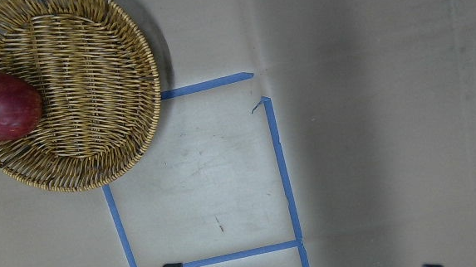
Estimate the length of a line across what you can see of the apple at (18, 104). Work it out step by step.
Physical size ~ 7.0 cm
Edge pixels: (18, 78), (18, 138)
Apparent size = 138 - 78 = 60 px
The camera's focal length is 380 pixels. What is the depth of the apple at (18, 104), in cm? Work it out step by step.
Distance = focal length * physical size / apparent size = 380 * 7.0 / 60 = 44.3 cm
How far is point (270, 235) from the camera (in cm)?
52.2
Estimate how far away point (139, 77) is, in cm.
46.5
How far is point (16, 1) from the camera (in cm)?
43.6
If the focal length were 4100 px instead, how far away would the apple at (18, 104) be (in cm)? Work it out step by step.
Distance = focal length * physical size / apparent size = 4100 * 7.0 / 60 = 478.3 cm
